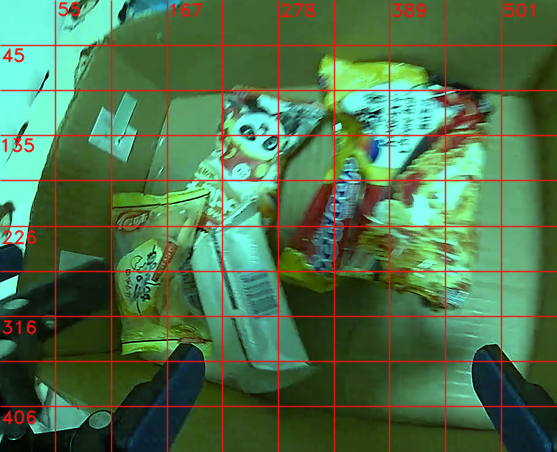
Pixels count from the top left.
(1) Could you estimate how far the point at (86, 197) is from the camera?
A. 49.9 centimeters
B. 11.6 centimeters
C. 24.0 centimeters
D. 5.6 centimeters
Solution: C
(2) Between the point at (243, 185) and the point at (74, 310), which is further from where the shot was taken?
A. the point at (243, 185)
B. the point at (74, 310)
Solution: A
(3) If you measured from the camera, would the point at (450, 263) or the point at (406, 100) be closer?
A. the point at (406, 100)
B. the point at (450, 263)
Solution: B
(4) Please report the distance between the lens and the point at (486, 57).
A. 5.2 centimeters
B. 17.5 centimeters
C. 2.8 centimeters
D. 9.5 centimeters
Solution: B
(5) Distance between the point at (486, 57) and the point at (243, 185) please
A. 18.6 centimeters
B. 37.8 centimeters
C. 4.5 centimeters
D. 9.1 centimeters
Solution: A
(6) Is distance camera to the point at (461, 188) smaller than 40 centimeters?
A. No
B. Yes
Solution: B
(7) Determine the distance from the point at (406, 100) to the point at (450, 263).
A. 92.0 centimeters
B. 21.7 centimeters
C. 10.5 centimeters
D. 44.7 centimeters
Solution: C
